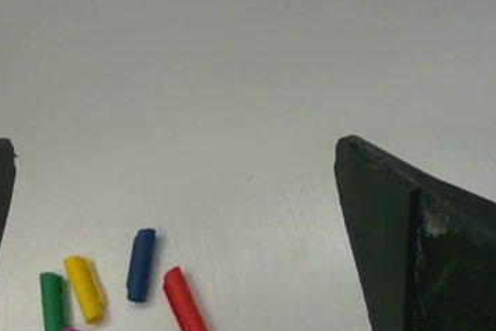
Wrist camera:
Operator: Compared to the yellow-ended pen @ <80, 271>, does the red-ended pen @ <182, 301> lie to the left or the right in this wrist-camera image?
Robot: right
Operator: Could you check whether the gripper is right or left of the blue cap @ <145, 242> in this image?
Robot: right
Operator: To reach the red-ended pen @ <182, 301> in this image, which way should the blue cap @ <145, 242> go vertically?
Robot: down
